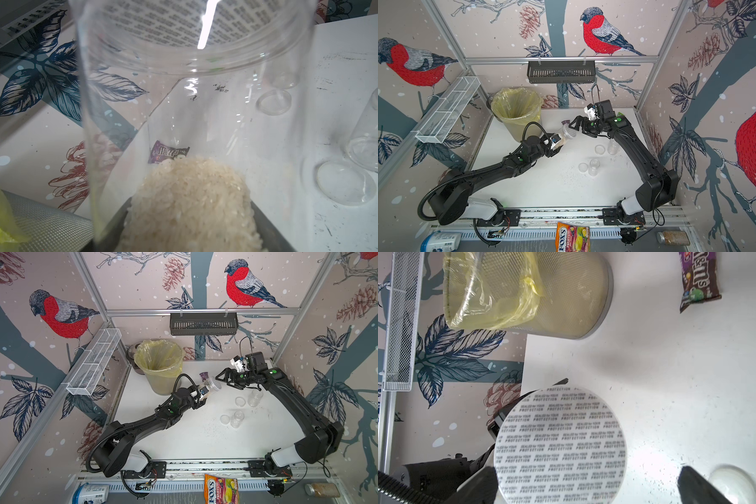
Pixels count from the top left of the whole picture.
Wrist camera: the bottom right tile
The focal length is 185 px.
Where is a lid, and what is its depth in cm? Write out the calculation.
Position in the image: (560, 454)
Edges: (494, 457), (626, 457)
Apparent size = 626 − 494 = 132 px
Actual size ≈ 8.3 cm
Depth = focal length × actual size ÷ apparent size = 185 × 8.3 ÷ 132 = 11.6 cm
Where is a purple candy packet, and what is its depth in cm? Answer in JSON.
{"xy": [699, 264], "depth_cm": 28.3}
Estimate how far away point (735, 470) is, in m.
0.262
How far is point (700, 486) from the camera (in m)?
0.079
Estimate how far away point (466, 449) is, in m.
0.704
